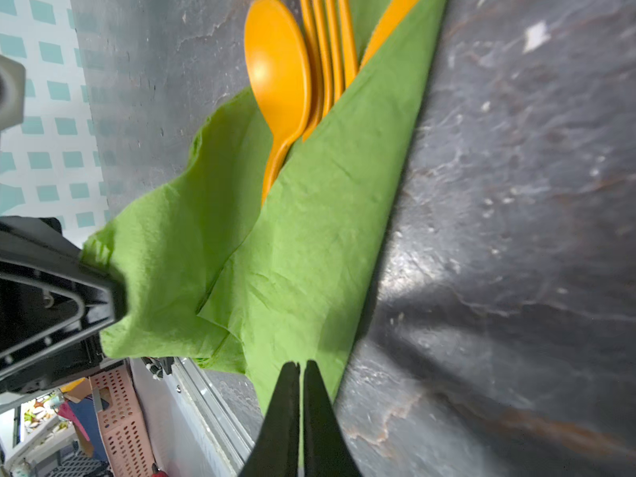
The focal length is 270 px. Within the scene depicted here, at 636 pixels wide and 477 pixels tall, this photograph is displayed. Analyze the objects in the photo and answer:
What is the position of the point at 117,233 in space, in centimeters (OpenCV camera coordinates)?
(-8.0, -0.2, 10.2)

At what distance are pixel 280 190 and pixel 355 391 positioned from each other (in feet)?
0.290

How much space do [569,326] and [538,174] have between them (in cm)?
3.4

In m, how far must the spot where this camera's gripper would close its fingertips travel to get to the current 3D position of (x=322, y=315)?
0.026

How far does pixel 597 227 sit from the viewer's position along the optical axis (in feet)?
0.196

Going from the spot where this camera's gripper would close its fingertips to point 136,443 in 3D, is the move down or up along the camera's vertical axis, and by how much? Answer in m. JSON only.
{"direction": "down", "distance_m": 0.428}

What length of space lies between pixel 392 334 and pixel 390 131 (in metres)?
0.066

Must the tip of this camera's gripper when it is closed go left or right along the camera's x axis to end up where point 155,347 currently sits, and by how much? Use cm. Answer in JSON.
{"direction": "left", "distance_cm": 6.7}

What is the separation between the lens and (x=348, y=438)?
5.12 inches

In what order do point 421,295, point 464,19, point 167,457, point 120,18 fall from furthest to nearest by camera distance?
point 167,457
point 120,18
point 421,295
point 464,19

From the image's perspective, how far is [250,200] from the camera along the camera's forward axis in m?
0.132

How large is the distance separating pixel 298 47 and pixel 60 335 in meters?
0.139

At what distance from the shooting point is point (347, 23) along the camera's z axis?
0.083 meters

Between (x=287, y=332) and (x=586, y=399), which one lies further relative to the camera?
(x=287, y=332)

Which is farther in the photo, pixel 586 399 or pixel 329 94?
pixel 329 94

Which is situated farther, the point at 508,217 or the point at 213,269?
the point at 213,269

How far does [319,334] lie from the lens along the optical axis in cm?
11.7

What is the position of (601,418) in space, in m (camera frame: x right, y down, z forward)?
(0.064, 0.038, 0.067)

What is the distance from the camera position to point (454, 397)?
0.294 feet

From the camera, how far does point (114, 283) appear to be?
100 millimetres

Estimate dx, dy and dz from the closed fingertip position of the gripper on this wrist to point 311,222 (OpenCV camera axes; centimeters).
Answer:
(0.4, -5.3, 1.1)

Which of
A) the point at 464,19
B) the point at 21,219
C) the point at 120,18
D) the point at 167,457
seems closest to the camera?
the point at 464,19

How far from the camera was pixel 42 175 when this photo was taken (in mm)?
484

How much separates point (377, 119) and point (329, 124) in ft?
0.059

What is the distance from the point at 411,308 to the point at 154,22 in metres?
0.253

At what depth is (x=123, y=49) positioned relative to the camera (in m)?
0.254

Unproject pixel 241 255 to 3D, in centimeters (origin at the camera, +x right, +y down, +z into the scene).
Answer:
(-4.1, 0.8, 13.7)
